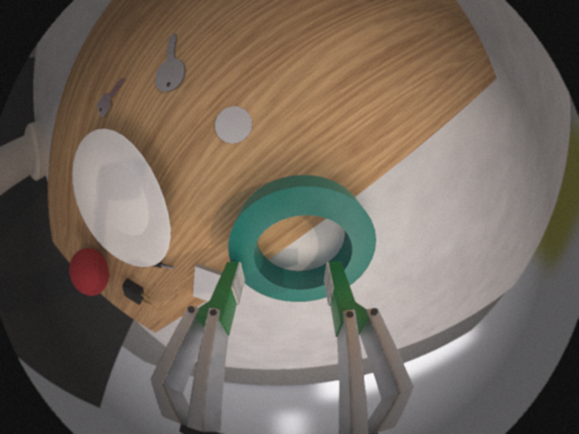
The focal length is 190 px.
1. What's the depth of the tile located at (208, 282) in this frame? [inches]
roughly 7.2 inches
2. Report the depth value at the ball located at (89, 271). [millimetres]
roughly 134 millimetres
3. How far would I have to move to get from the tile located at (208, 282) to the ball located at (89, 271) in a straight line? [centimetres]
roughly 16.9 centimetres
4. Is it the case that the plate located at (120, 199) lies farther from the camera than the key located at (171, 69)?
yes
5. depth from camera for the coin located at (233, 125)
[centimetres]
roughly 11.3 centimetres
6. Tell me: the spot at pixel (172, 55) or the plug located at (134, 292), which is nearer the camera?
the spot at pixel (172, 55)
